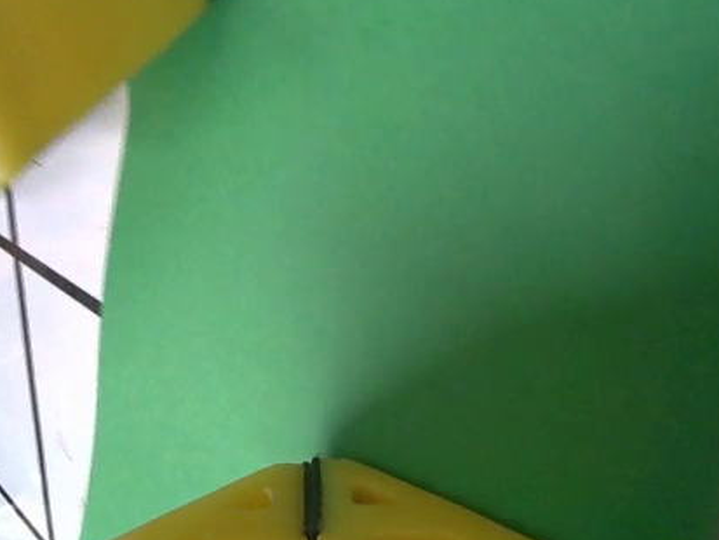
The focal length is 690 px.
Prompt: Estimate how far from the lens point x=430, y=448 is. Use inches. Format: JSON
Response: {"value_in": 3.4}

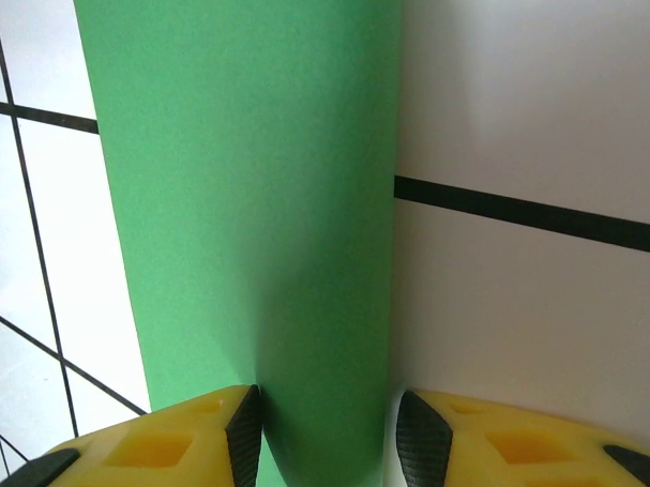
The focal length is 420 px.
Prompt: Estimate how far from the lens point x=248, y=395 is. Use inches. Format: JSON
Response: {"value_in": 3.4}

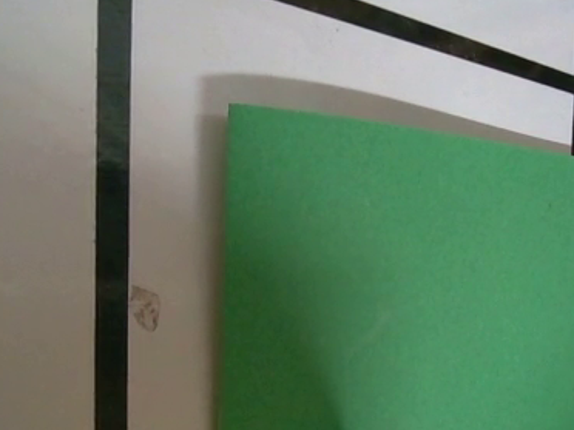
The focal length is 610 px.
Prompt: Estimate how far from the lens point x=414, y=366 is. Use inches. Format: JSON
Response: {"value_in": 4.0}

